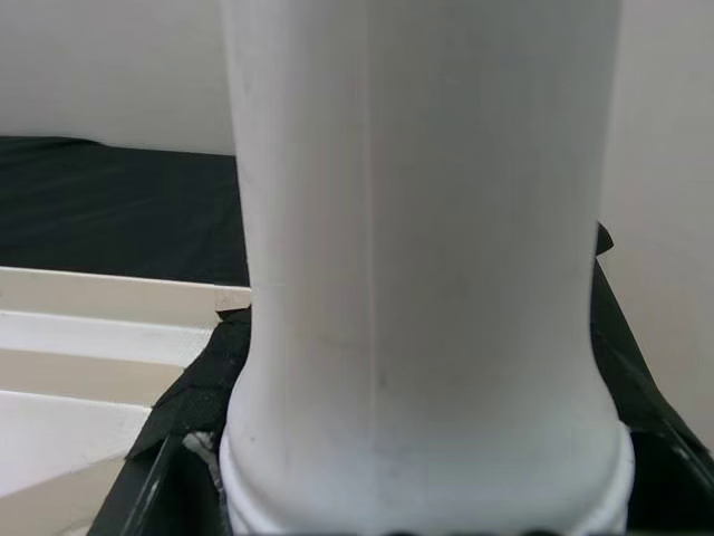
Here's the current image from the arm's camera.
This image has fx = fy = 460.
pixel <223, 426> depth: 2.5 in
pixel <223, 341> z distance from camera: 3.1 in
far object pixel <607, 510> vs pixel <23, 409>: pixel <23, 409>
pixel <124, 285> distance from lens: 9.8 in
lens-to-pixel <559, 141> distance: 2.2 in
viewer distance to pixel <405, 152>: 2.1 in
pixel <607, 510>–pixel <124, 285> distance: 9.8 in
